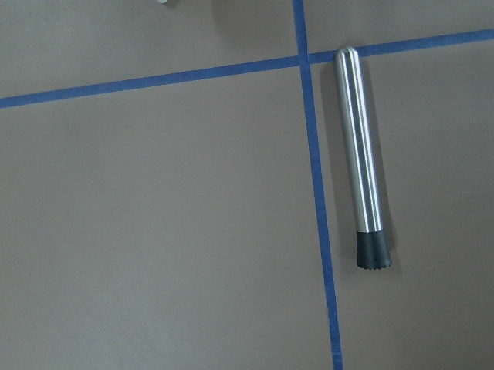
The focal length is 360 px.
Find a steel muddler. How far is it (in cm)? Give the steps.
Pixel: (362, 162)
Edges: (341, 49), (375, 269)
Size in pixels = √((375 − 341)² + (269 − 49)²) = 223 px
Actual size ≈ 21.2 cm
Distance = focal length × actual size / size in pixels = 360 × 21.2 / 223 = 34.2 cm
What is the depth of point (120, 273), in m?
0.380
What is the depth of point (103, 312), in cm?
38.5
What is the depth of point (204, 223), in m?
0.369
